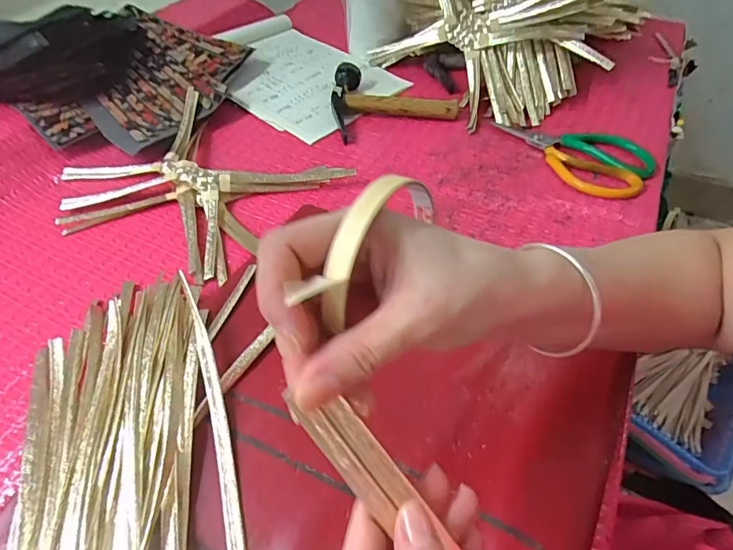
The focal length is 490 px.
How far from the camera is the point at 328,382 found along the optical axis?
0.552 feet

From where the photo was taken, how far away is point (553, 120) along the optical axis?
0.585 metres

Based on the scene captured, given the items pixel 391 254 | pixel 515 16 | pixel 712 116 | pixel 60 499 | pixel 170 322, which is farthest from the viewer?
pixel 712 116

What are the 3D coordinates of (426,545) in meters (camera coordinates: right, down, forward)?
(0.020, 0.093, 0.167)

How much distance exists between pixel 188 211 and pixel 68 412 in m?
0.224

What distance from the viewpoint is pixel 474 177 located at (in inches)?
20.55

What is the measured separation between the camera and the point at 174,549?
0.264 m

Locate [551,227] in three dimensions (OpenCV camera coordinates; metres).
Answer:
(0.179, -0.046, 0.471)

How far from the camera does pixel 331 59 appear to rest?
696 mm

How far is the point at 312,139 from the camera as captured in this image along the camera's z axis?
584 mm

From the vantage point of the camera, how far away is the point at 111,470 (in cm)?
28.4

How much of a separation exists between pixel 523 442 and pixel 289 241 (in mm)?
223

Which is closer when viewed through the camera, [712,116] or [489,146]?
[489,146]

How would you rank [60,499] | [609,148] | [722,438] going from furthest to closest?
[722,438], [609,148], [60,499]

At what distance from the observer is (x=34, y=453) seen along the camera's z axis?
30.2 centimetres

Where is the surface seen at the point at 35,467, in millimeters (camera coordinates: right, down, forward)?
(-201, 117, 295)

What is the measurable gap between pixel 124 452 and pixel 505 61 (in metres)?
0.569

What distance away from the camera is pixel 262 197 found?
509 millimetres

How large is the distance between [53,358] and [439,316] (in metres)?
0.322

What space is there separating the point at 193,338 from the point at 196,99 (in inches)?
14.07

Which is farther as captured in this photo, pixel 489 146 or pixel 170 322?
pixel 489 146

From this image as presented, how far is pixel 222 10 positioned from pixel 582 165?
2.069 feet

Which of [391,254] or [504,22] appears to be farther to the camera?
[504,22]
